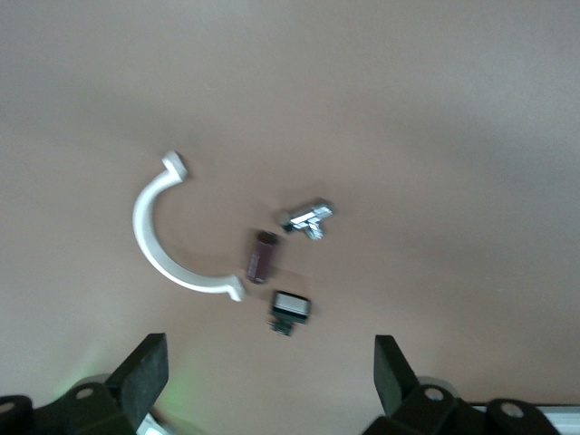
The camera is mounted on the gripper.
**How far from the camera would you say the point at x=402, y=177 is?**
It's 39.1 cm away.

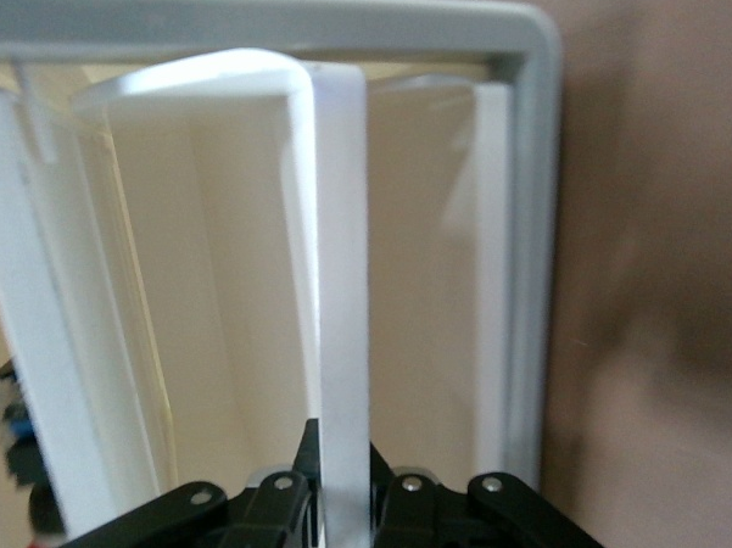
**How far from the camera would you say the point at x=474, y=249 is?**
It's 17.5 cm away.

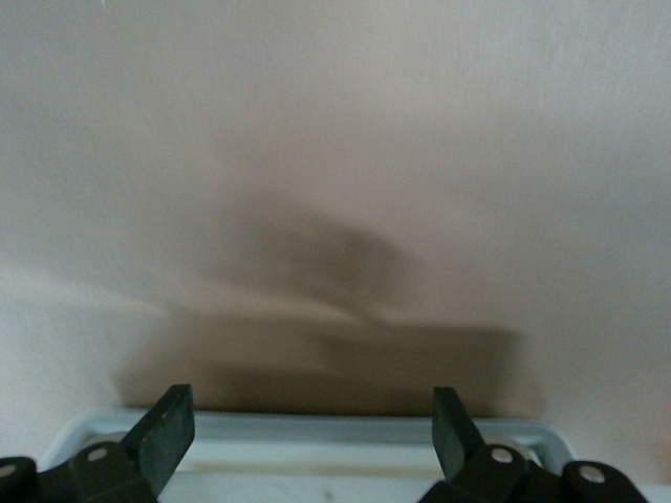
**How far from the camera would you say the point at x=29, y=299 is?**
It's 20.9 cm away.

